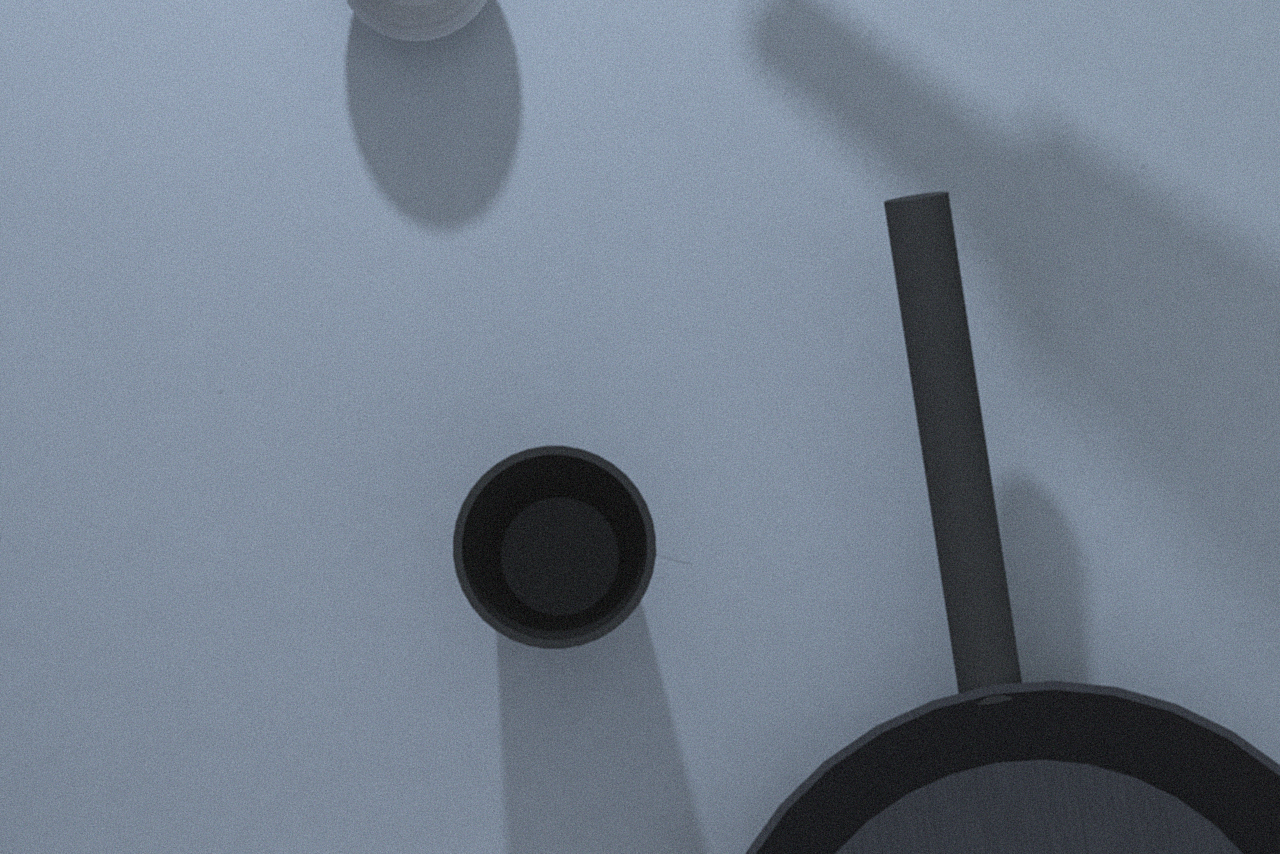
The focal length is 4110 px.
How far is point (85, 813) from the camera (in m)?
1.427
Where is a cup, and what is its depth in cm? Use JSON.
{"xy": [554, 547], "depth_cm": 142.9}
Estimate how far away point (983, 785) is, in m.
1.423
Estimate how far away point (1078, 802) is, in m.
1.422
